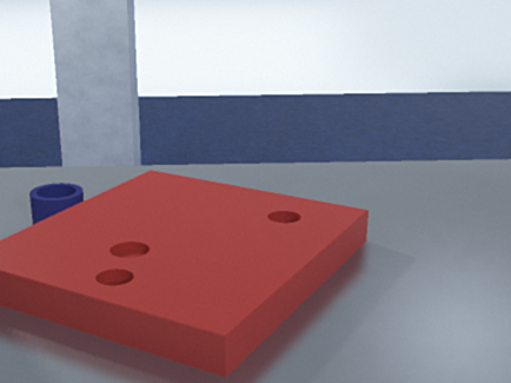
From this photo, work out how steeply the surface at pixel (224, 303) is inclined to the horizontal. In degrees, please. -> 0
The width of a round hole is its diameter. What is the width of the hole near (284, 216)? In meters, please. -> 0.019
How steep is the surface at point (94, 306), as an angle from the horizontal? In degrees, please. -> 90
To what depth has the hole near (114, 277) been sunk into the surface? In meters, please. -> 0.007
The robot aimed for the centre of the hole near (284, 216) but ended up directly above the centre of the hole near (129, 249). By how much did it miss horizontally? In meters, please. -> 0.094
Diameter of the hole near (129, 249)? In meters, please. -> 0.021
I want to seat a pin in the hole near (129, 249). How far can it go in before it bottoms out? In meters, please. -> 0.004
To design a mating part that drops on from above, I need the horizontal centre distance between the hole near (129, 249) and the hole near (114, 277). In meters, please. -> 0.032
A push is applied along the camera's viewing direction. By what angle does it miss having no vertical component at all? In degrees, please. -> 19
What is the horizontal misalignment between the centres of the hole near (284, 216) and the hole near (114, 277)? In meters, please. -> 0.116
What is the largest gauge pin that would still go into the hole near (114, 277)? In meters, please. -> 0.018
